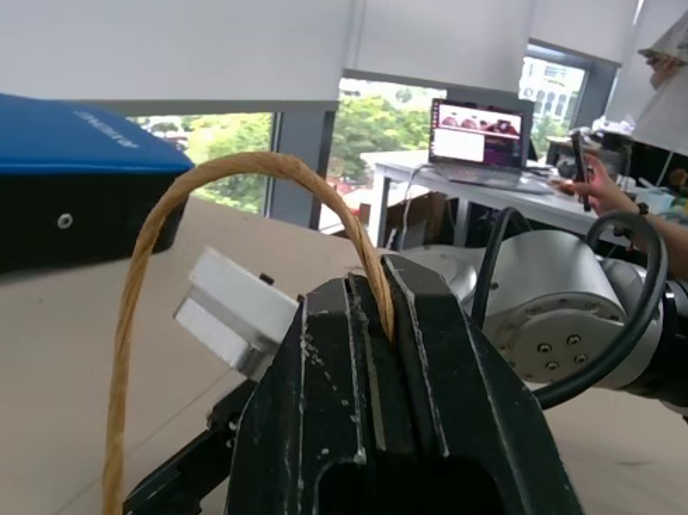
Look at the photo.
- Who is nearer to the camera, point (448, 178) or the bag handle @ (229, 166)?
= bag handle @ (229, 166)
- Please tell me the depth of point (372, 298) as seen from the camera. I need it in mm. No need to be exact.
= 81
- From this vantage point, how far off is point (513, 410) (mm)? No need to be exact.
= 62
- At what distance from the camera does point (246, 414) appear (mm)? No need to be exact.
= 65
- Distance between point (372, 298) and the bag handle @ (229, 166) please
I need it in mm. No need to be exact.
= 29
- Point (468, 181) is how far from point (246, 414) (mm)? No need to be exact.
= 1421
